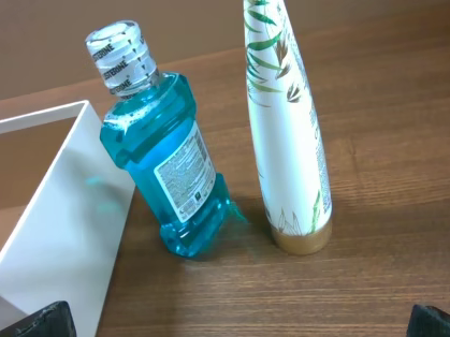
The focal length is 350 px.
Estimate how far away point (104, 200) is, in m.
0.30
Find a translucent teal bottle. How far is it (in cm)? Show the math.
Location: (151, 140)
Edges: (111, 155), (196, 124)
Size in the image = sqrt((196 - 111)**2 + (155 - 124)**2) = 90 px
Real size ~ 5.8 cm
Depth = focal length * real size / size in the image = 350 * 5.8 / 90 = 22.6 cm
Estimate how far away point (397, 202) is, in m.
0.29
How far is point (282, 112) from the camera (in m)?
0.19
